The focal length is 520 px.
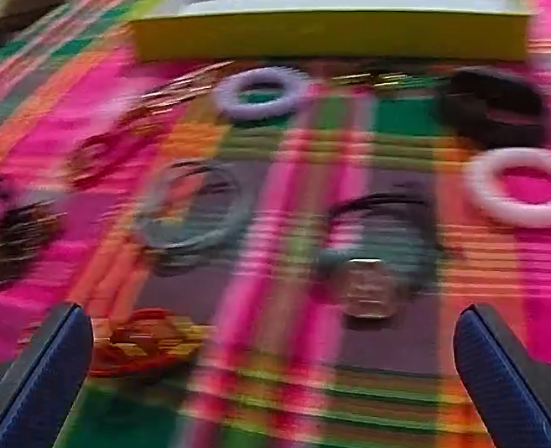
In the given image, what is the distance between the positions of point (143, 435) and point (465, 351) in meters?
0.097

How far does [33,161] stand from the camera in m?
0.270

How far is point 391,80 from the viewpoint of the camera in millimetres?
283

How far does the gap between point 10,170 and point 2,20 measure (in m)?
0.857

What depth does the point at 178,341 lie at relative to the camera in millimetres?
153

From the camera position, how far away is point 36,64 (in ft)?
1.257

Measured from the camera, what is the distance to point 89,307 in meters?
0.186

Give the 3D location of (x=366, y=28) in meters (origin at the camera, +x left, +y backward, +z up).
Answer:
(-0.057, -0.299, 0.119)

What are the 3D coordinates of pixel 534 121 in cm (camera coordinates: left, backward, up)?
(-13.6, -24.2, 5.1)

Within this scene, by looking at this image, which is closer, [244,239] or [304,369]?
[304,369]

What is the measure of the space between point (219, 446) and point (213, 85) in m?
0.225

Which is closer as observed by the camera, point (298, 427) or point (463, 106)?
point (298, 427)

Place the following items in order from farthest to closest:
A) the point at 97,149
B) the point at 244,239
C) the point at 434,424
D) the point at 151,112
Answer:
the point at 151,112 > the point at 97,149 > the point at 244,239 > the point at 434,424

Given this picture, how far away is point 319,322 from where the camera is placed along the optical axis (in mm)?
171

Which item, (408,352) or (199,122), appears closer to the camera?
(408,352)

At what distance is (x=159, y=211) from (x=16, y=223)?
6.7 cm

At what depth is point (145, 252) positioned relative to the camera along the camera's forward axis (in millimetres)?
206

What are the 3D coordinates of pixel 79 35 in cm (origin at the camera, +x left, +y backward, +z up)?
(17.8, -42.0, 16.7)

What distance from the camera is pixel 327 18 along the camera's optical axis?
30.0cm

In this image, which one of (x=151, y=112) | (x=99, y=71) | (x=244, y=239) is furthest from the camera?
(x=99, y=71)

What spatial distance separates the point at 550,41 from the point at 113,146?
0.298 meters

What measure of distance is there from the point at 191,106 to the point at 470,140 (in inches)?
6.18

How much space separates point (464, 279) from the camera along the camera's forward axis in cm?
17.7
